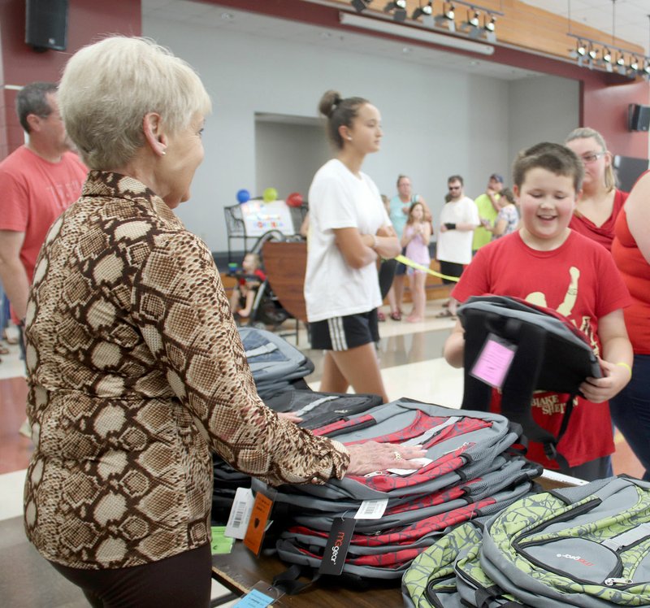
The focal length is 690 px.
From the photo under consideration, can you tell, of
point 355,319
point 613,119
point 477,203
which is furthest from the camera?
point 613,119

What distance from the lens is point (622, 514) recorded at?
41.8 inches

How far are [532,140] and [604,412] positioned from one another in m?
13.9

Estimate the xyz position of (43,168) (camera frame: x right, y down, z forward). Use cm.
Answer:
(-121, -58, 296)

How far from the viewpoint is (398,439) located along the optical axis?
1.34 m

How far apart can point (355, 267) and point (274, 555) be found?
151cm

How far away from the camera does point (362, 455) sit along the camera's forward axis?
1.17 metres

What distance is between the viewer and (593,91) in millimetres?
12039

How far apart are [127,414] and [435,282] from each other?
9.89 m

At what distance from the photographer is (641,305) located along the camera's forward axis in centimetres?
190

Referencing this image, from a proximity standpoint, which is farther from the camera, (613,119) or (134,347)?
(613,119)

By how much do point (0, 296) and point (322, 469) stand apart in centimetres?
609

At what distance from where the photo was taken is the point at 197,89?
105cm

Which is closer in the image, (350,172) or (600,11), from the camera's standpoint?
(350,172)

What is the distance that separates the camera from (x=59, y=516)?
100cm

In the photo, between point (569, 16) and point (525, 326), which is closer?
point (525, 326)

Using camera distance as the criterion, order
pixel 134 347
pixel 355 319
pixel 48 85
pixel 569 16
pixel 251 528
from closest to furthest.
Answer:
pixel 134 347, pixel 251 528, pixel 355 319, pixel 48 85, pixel 569 16

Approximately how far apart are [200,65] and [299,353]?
29.1 ft

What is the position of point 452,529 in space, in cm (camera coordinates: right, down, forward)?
(21, 37, 112)

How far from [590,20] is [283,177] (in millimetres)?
5864

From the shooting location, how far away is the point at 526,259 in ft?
5.84

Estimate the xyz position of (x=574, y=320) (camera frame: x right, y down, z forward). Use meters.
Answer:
(0.62, 0.04, 1.71)

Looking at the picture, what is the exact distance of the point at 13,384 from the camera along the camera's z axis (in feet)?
16.3
